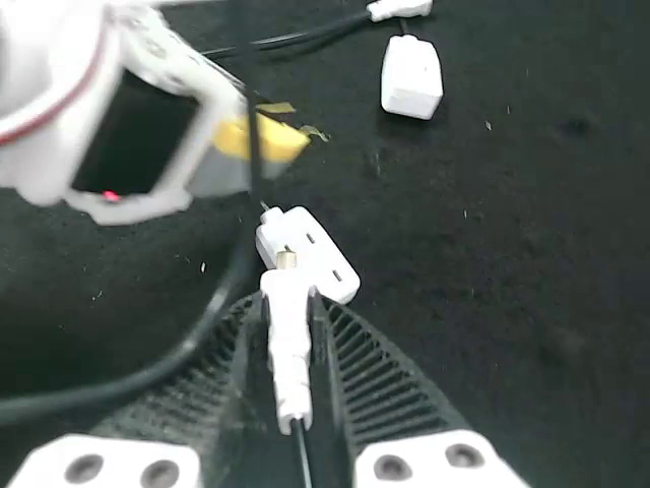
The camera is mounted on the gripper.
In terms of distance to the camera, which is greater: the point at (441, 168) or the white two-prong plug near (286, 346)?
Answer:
the point at (441, 168)
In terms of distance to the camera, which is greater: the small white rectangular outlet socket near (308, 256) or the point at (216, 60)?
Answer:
the point at (216, 60)
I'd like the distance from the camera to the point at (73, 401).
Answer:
around 18.6 cm
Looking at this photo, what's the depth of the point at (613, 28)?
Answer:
around 31.4 cm
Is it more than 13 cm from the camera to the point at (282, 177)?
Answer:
yep
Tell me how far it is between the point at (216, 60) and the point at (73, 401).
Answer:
around 18.3 cm
